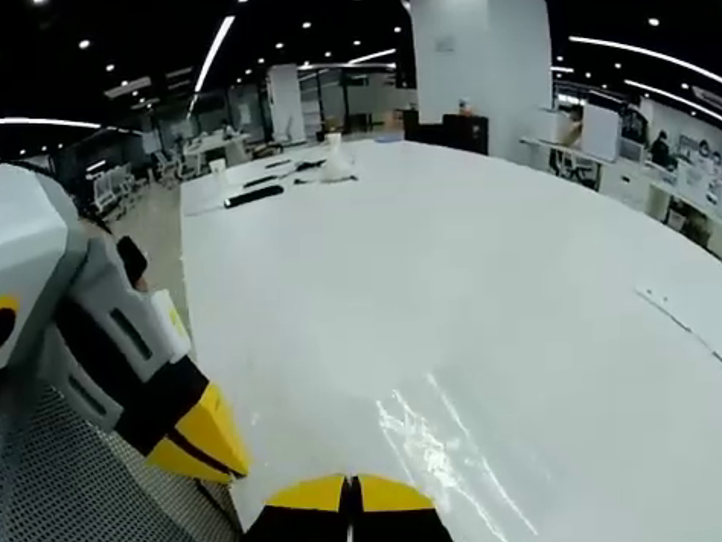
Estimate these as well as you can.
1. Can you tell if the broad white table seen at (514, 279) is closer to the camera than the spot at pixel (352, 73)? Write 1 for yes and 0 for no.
1
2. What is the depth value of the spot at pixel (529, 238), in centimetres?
About 53.4 centimetres from the camera.
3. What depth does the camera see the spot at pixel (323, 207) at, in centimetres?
I'd say 71.0 centimetres.
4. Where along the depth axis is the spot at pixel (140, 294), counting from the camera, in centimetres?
11.1 centimetres or so.
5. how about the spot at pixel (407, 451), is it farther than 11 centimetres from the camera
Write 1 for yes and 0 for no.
1
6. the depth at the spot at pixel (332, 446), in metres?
Around 0.220 metres.
